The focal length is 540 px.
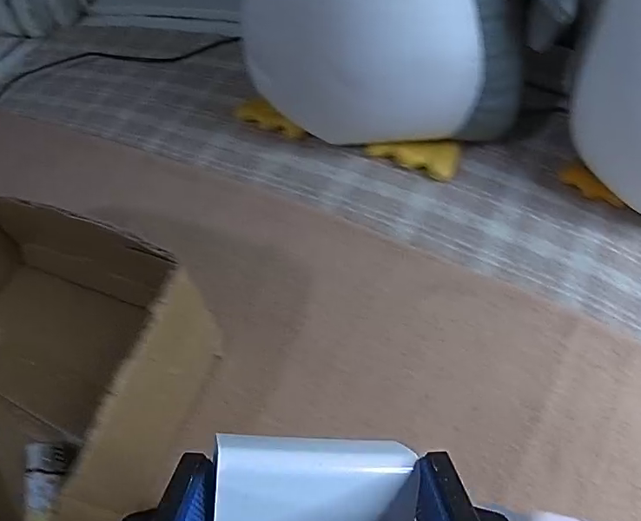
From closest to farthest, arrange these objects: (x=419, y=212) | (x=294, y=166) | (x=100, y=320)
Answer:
(x=100, y=320) → (x=419, y=212) → (x=294, y=166)

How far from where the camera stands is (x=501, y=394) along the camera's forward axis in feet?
0.75

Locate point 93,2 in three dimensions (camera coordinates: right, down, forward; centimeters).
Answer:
(-25.2, -30.1, 52.3)

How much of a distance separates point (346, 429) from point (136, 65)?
1.227 feet

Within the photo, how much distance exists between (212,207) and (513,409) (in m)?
0.20

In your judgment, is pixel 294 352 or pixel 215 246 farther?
pixel 215 246

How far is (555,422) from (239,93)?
0.31 metres

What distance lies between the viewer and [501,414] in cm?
22.2

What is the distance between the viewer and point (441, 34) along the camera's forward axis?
250mm

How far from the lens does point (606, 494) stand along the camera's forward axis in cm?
19.3

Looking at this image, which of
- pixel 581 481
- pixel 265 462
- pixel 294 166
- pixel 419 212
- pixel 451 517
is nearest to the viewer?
pixel 451 517

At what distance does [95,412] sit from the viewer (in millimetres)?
238

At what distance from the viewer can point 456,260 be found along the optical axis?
27.5 cm

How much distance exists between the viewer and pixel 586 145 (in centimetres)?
26.8

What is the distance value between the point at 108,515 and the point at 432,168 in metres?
0.25

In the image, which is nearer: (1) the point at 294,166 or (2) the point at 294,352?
(2) the point at 294,352

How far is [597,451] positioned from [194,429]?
185mm

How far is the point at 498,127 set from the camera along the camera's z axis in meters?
0.30

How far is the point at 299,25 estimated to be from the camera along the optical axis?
273 millimetres

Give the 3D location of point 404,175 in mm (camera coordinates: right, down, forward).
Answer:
(49, -51, 315)

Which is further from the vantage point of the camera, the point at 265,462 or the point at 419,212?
the point at 419,212

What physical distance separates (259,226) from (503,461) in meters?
0.18

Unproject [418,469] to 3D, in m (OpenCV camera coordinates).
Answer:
(0.022, 0.045, 0.110)
